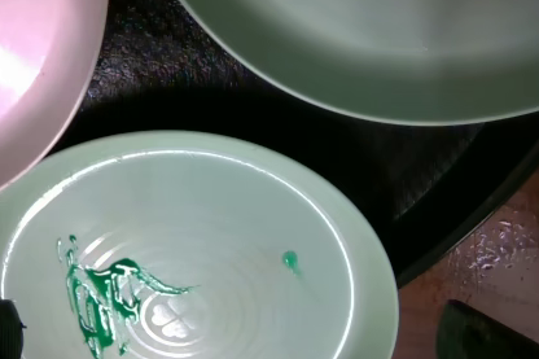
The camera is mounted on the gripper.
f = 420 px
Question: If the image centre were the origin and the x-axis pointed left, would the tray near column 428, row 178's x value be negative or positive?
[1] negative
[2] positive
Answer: 1

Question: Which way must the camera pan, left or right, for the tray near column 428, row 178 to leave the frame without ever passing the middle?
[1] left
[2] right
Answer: 1

